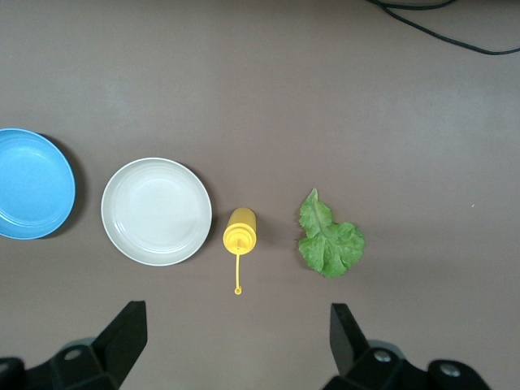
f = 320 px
Q1. If a pointer landed on the leaf when it was meant for the yellow squeeze bottle seen at (239, 237), which direction would correct it, right or left?
A1. Left

Q2. Would it be a mistake to describe the yellow squeeze bottle seen at (239, 237) as being to the right of the leaf in this photo?
A2. Yes

